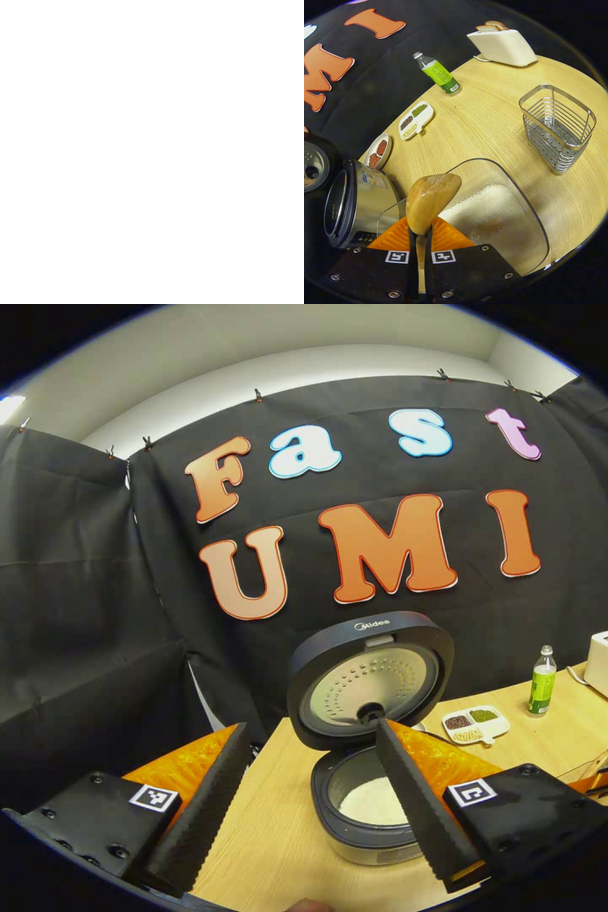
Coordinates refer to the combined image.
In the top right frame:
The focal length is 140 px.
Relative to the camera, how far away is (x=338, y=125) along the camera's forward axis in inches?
18.93

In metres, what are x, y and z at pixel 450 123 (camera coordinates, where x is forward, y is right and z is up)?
(0.358, -0.013, 0.087)

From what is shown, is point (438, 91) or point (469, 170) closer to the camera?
point (469, 170)

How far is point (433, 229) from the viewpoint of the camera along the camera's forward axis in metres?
0.10

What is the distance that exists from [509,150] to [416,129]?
29.3 cm

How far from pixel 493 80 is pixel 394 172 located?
0.45 meters

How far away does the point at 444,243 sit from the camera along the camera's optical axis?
0.08 metres

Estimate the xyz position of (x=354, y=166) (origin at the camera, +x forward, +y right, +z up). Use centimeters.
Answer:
(20.3, -19.2, -3.1)

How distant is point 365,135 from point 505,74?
724 millimetres

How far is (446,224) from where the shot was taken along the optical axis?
0.11 m

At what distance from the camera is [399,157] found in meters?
0.41

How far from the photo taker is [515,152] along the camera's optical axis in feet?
0.75

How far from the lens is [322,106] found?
36.1 cm

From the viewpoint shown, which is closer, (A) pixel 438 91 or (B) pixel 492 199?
(B) pixel 492 199

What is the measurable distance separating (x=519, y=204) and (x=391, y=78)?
0.66 meters

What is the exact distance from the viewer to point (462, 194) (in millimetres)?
238

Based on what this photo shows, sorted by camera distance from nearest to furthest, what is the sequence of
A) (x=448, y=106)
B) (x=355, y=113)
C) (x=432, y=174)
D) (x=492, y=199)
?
(x=492, y=199) → (x=432, y=174) → (x=448, y=106) → (x=355, y=113)

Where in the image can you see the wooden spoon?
[430,201]
